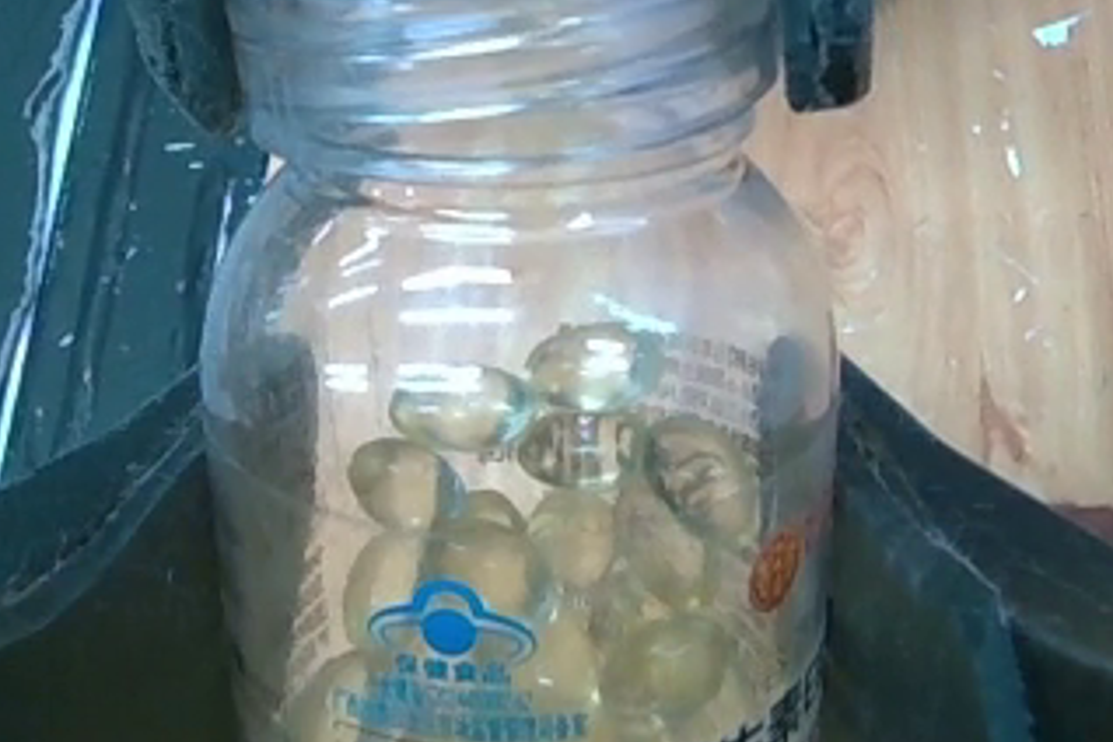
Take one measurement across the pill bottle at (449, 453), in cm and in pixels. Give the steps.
True size ≈ 4.5 cm
Opposite edges: (211, 453), (831, 453)
Apparent size = 831 − 211 = 620 px
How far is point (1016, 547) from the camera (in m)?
0.087
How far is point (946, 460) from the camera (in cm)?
10.5
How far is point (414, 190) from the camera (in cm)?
8.9
